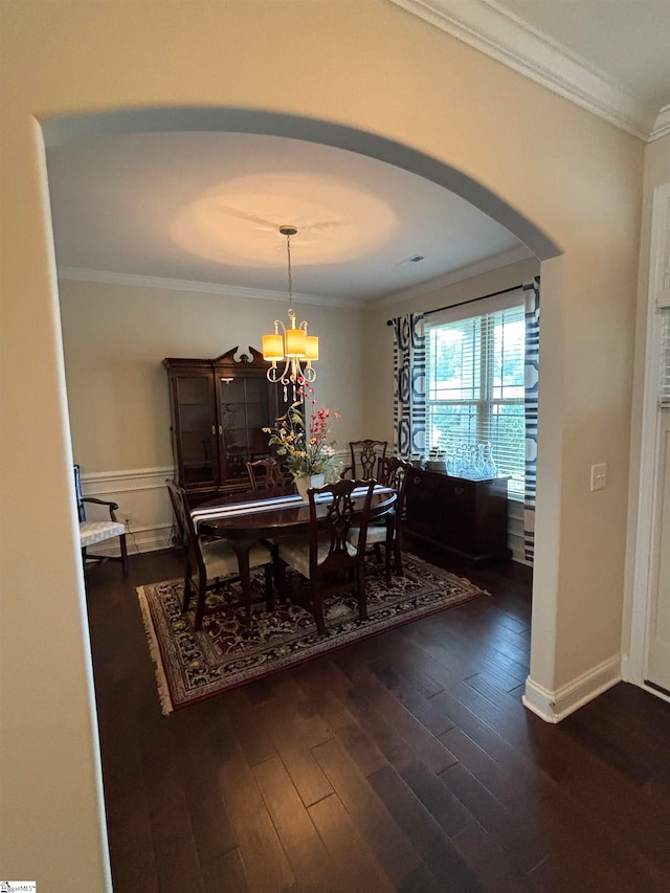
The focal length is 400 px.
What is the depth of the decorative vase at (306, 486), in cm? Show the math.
Edges: (294, 483), (325, 483)
Physical span ~ 23.7 cm
Span in pixels = 325 - 294 = 31 px
Depth = focal length * physical span / span in pixels = 400 * 23.7 / 31 = 305.8 cm
